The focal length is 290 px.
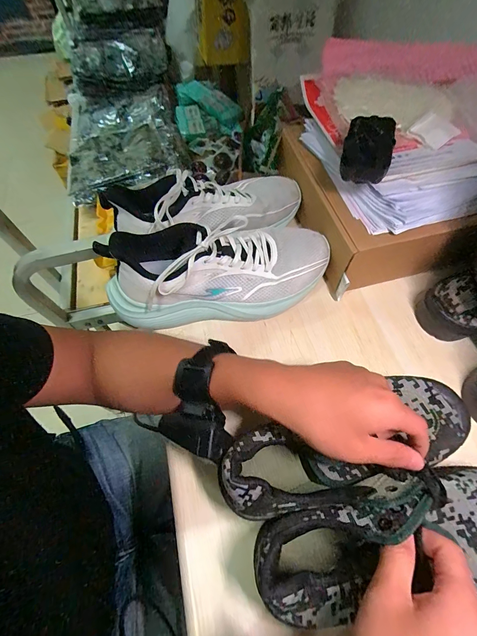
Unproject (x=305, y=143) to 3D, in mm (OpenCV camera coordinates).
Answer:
(98, -253, 421)

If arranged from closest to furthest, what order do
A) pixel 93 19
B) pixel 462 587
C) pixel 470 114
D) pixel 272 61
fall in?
pixel 462 587 < pixel 470 114 < pixel 272 61 < pixel 93 19

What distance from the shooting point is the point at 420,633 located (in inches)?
6.36

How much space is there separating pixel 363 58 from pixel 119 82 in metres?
1.110

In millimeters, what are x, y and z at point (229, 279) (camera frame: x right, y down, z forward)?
(-10, -46, 346)

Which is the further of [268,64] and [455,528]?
[268,64]

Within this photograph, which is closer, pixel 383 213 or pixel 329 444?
pixel 329 444

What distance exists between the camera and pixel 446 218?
34.7cm

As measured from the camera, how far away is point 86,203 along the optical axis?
91.1 centimetres

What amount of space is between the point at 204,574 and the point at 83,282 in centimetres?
75.3

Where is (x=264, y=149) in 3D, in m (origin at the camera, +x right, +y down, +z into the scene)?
(0.062, -0.400, 0.690)

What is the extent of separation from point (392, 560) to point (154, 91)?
156.8 centimetres

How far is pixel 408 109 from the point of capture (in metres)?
0.388

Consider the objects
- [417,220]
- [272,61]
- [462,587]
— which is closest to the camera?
[462,587]

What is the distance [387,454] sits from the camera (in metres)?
0.224

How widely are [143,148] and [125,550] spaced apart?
1090mm

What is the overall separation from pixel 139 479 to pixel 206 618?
264 millimetres

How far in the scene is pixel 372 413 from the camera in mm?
219

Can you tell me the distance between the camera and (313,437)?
22.7 cm

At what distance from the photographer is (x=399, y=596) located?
17.8cm

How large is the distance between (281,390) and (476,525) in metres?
0.205

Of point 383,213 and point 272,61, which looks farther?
point 272,61

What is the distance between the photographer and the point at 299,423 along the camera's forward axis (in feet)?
0.755
